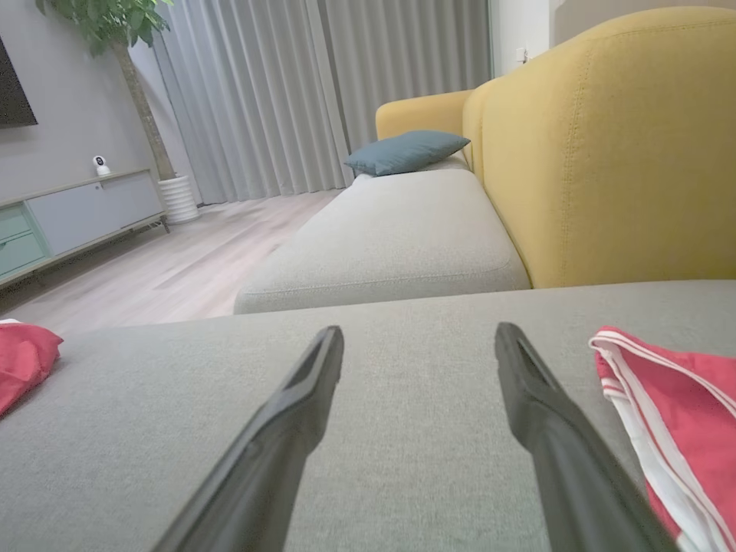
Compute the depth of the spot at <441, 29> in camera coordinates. Depth: 130.6 in.
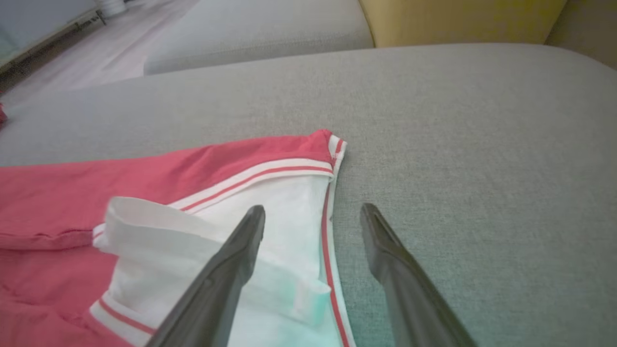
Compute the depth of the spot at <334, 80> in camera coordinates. Depth: 11.0 in.
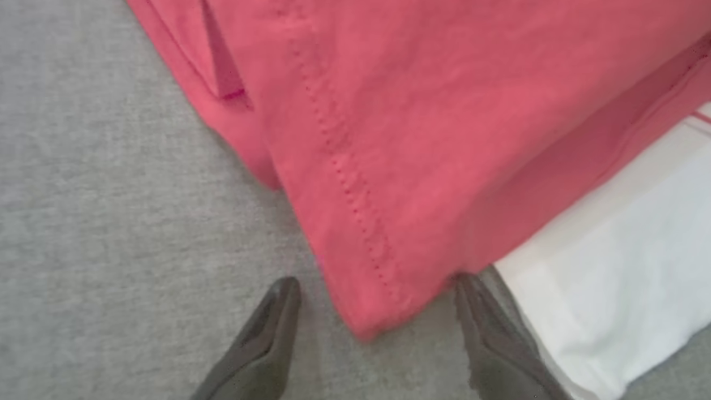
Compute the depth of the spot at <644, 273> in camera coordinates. Depth: 4.6 in.
